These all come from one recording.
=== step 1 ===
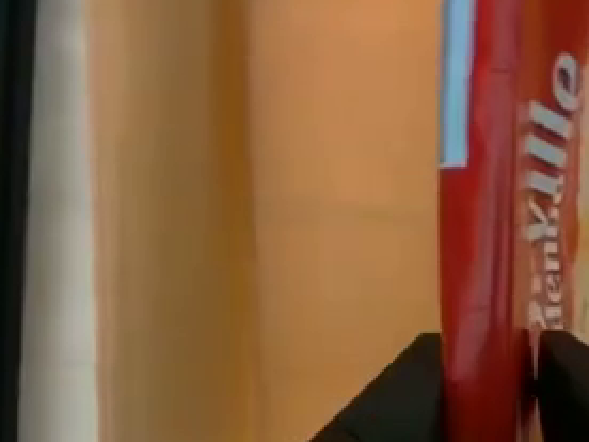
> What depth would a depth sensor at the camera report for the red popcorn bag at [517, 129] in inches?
Depth: 3.2 inches.
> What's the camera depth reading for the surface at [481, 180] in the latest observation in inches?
About 3.2 inches.
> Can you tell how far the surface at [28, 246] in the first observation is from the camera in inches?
It's about 8.2 inches away.
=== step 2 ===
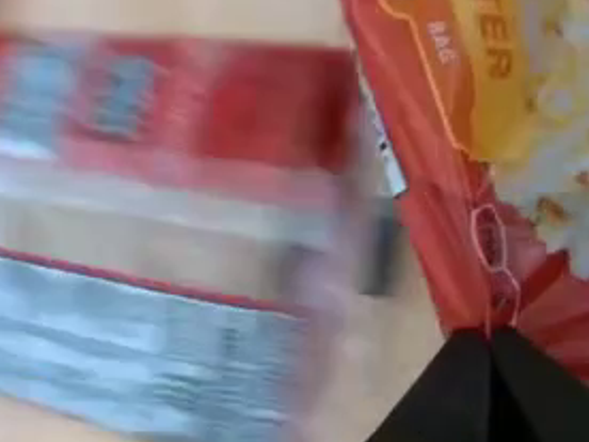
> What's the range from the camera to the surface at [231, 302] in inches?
Depth: 6.9 inches.
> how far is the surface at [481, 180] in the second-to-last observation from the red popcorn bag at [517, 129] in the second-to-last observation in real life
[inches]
Close to 0.3 inches.
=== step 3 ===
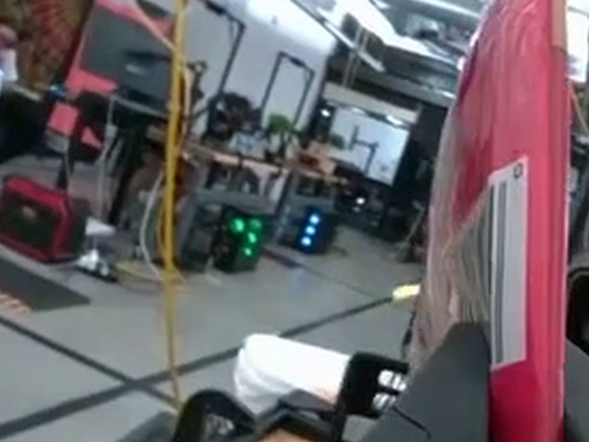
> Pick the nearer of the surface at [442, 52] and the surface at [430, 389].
The nearer one is the surface at [430, 389].
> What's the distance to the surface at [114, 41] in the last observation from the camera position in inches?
It's roughly 178.7 inches from the lens.
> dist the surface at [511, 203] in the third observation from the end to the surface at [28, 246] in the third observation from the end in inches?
I get 6.3 inches.
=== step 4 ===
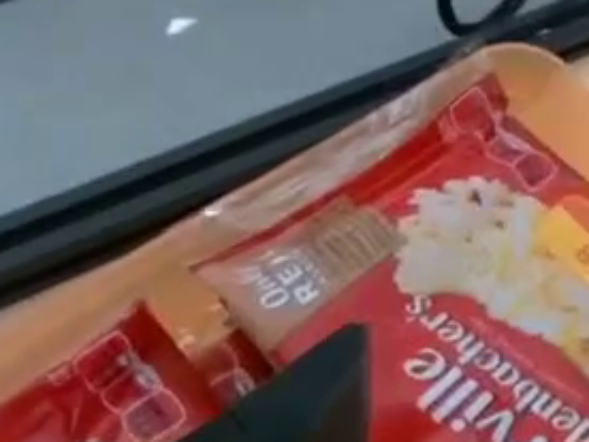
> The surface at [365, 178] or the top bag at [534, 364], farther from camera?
The surface at [365, 178], I'd say.
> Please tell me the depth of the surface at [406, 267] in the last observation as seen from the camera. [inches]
Approximately 7.2 inches.
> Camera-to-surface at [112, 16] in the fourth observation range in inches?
Roughly 57.6 inches from the viewpoint.
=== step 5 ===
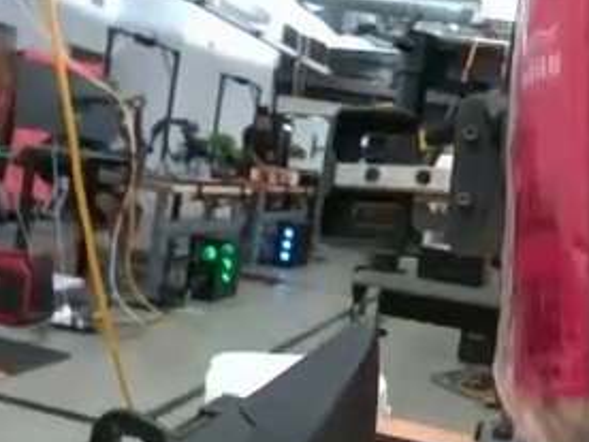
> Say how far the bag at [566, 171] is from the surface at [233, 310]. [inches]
The distance is about 195.8 inches.
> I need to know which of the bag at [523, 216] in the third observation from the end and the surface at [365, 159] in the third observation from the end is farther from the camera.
It would be the surface at [365, 159] in the third observation from the end.
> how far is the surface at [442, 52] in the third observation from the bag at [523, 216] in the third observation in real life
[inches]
They're about 225.8 inches apart.
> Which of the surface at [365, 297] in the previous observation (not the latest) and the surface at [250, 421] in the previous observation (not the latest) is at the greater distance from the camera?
The more distant is the surface at [365, 297] in the previous observation (not the latest).
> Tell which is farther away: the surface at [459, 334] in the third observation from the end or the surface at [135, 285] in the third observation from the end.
The surface at [135, 285] in the third observation from the end is the more distant one.
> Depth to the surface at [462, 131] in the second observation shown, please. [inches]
About 4.5 inches.
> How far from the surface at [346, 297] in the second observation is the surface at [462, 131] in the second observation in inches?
About 2.5 inches, straight-line.
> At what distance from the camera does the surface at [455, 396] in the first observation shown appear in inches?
It's about 3.2 inches away.
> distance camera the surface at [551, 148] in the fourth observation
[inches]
Estimated at 8.2 inches.
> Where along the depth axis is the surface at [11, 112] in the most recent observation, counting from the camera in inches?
It's 186.6 inches away.
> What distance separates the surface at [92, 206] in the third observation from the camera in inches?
Roughly 183.2 inches from the viewpoint.
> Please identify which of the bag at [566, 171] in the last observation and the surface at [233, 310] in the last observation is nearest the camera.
The bag at [566, 171] in the last observation is nearer the lens.
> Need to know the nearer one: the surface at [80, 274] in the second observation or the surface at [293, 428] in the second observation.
The surface at [293, 428] in the second observation, by the look of it.
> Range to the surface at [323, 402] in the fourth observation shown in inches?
It's about 3.0 inches away.
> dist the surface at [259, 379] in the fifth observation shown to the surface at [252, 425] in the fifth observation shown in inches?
Roughly 63.5 inches in a straight line.
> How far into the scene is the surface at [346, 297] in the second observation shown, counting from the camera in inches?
I'd estimate 6.5 inches.
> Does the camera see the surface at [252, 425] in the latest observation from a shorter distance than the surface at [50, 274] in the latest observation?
yes
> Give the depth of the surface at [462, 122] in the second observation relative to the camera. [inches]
The depth is 4.5 inches.
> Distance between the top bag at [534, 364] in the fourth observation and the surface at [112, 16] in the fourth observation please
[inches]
Just about 56.1 inches.
